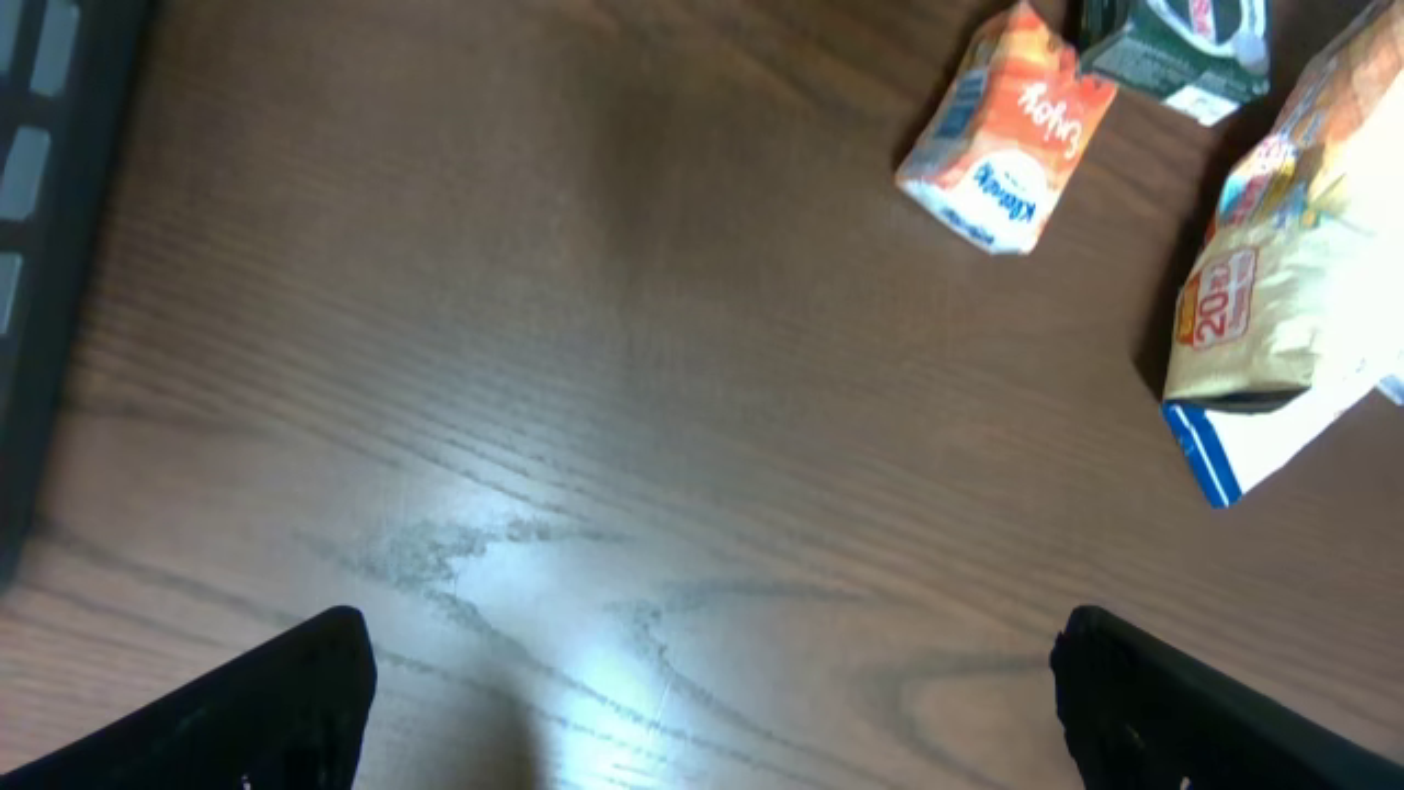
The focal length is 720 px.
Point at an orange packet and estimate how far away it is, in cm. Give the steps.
Pixel: (988, 167)
Endpoints: (949, 94), (1074, 166)
Size in pixels = √((1074 - 949)² + (166 - 94)²) = 144 px
Real size ≈ 5.1 cm
Distance = focal length · real size / size in pixels = 720 · 5.1 / 144 = 25.5 cm
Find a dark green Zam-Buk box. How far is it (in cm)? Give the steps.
Pixel: (1172, 47)
Endpoints: (1082, 62), (1269, 62)
Size in pixels = 1269 - 1082 = 187 px
Real size ≈ 6.2 cm
Distance = focal length · real size / size in pixels = 720 · 6.2 / 187 = 23.9 cm
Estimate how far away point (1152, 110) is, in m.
0.286
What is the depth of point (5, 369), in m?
0.225
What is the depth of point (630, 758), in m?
0.303
